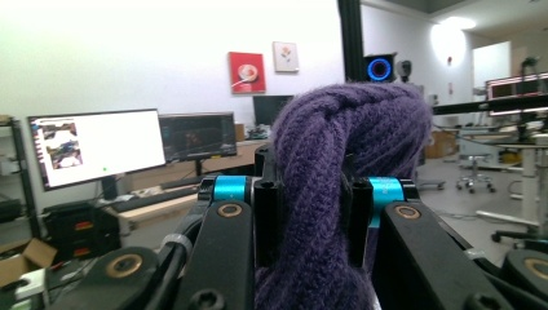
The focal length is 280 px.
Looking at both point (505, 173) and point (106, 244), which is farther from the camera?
point (505, 173)

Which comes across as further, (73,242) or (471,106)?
(73,242)

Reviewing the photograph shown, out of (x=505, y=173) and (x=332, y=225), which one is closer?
(x=332, y=225)

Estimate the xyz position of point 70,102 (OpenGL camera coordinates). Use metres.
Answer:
(-1.863, 0.471, -2.554)

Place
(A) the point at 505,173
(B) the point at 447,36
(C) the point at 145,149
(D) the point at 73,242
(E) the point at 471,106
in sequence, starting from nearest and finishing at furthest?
(E) the point at 471,106
(C) the point at 145,149
(D) the point at 73,242
(A) the point at 505,173
(B) the point at 447,36

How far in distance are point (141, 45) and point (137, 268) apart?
10.837 feet

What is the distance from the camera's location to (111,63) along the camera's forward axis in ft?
8.924

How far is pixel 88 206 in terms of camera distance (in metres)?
2.334

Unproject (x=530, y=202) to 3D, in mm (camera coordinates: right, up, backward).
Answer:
(2033, -382, -2190)

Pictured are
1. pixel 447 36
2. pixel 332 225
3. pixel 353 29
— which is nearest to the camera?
pixel 332 225

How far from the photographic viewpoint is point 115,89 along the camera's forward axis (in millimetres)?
2743

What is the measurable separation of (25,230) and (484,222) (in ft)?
12.750

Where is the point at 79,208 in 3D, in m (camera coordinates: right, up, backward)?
(-1.607, -0.456, -2.307)

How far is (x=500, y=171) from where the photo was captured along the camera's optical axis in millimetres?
4126

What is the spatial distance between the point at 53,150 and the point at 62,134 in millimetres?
86

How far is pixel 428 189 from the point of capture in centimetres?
349.4

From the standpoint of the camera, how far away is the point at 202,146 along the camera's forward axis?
1.947 metres

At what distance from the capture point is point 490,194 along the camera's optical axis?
308.4 centimetres

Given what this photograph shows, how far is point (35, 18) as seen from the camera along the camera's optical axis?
7.907 feet

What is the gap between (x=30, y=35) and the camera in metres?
2.392

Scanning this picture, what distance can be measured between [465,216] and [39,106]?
12.956 ft

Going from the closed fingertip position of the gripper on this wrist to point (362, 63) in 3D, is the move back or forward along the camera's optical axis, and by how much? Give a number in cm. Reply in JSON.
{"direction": "forward", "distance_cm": 131.8}

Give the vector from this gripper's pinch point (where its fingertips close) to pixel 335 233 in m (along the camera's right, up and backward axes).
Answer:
(0.009, -0.018, 0.027)

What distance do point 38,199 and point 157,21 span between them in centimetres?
205.5

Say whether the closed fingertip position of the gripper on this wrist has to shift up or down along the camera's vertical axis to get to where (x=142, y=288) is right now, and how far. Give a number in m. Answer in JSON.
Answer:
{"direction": "down", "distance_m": 0.019}

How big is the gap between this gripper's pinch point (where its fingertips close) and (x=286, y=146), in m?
0.017

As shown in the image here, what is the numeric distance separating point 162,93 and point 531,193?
3449 mm
